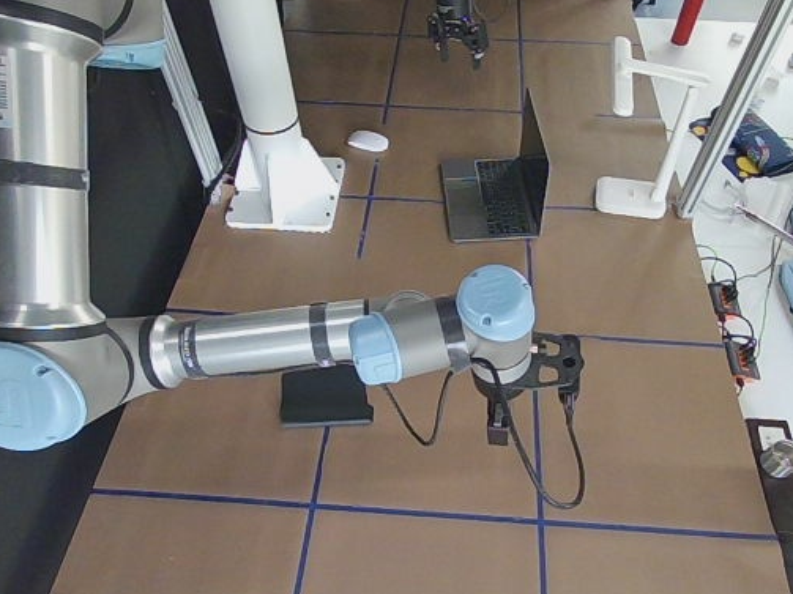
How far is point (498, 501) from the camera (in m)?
1.029
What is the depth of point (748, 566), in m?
0.964
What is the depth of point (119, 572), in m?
0.960
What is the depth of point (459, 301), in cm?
60.0
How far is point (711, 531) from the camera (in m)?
0.999
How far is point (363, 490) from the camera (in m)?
1.038
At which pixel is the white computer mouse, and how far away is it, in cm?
(358, 139), 159.7 cm
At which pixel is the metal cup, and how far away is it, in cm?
(779, 459), 108.1 cm
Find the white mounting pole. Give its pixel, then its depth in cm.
(282, 181), 137.6 cm
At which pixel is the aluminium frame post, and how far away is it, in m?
(784, 0), 1.022 m
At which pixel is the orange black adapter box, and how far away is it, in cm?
(725, 298), 138.0 cm
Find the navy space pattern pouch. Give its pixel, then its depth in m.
(757, 148), 1.723 m
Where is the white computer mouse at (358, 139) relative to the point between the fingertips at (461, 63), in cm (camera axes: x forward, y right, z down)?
24.6, -26.5, 8.9
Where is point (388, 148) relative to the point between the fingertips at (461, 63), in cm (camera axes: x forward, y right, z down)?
23.2, -18.2, 12.0
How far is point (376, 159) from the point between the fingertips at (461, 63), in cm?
34.0
